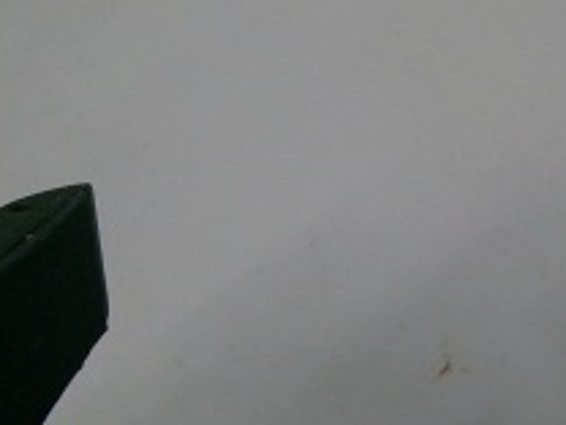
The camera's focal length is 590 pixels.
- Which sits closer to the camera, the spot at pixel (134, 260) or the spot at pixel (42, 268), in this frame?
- The nearer one is the spot at pixel (42, 268).
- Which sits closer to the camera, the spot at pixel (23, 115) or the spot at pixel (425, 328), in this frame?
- The nearer one is the spot at pixel (425, 328).
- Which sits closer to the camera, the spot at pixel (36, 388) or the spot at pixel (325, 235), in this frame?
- The nearer one is the spot at pixel (36, 388).
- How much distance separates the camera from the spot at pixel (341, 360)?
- 16.0cm from the camera.
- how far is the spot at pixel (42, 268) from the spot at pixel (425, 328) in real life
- About 10.8cm, straight-line.
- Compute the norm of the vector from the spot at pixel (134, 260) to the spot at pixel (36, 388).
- Somewhere around 12.1cm.
